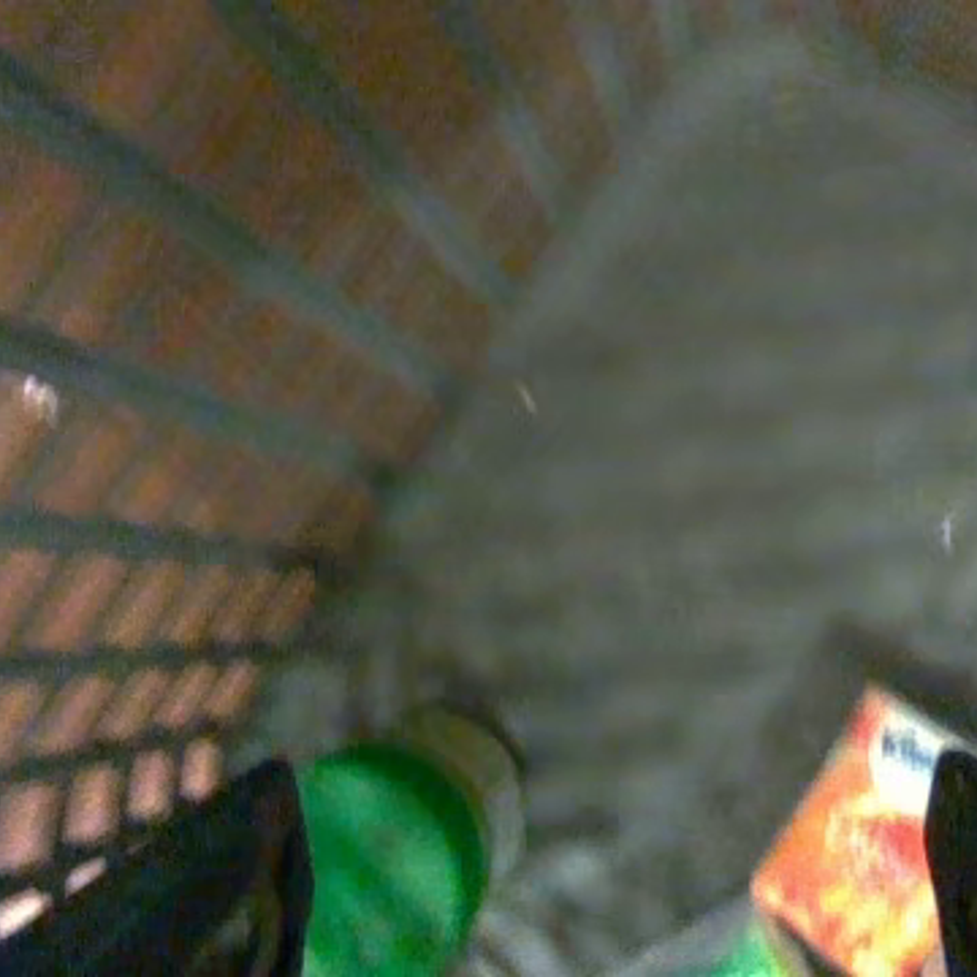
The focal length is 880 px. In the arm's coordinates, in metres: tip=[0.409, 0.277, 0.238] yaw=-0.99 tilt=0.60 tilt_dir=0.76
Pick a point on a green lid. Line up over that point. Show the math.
Green lid: pixel (392, 823)
Spot straight below the gripper: (691, 670)
Error right in the picture ≈ -0.074 m
Error up in the picture ≈ -0.034 m
Picture right, in the arm's axes = (cos(yaw), sin(yaw)) = (cos(-0.99), sin(-0.99)) = (0.549, -0.836)
Picture up, in the arm's axes = (-sin(yaw), cos(yaw)) = (0.836, 0.549)
Move = error right × picture right + error up × picture up = -0.074 × (0.549, -0.836) + (-0.034) × (0.836, 0.549) = (-0.069, 0.043) m
Goal = tip + move = (0.409, 0.277) + (-0.069, 0.043) = (0.340, 0.320) m
Length of the move = √((-0.069)² + 0.043²) = 0.081 m
Lined up to begin with (within 0.02 m)? 0.081 ≥ 0.02, so no
